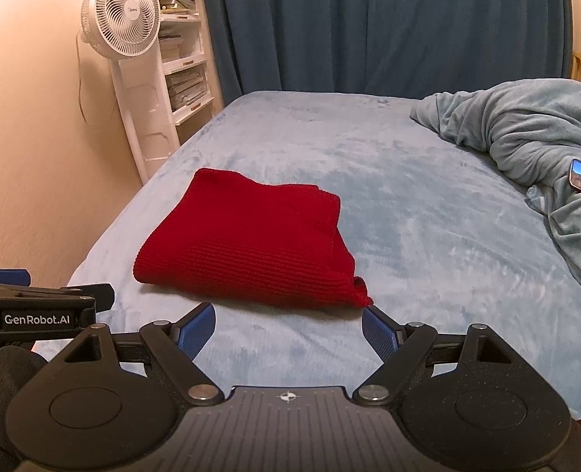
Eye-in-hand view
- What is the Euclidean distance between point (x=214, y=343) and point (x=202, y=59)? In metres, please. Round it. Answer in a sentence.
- Between point (x=214, y=343) and point (x=202, y=59), the distance is 1.40 metres.
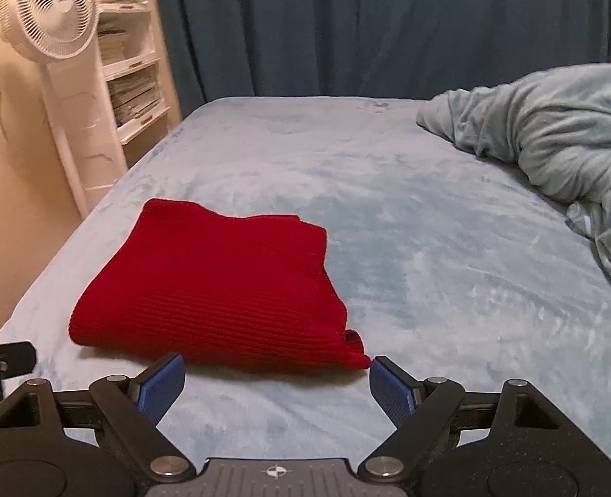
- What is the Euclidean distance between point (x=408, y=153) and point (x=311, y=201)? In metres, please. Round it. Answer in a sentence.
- Between point (x=408, y=153) and point (x=311, y=201), the distance is 0.37 metres.
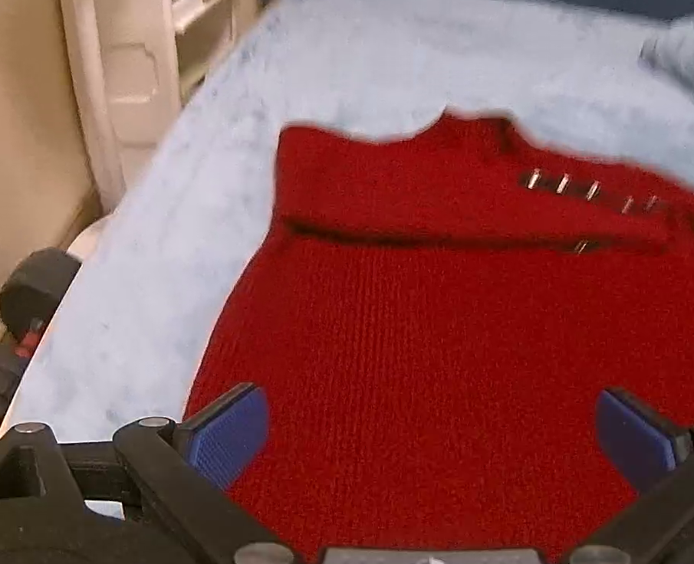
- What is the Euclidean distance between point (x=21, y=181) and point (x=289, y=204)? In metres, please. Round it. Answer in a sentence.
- Between point (x=21, y=181) and point (x=289, y=204), the distance is 0.73 metres.
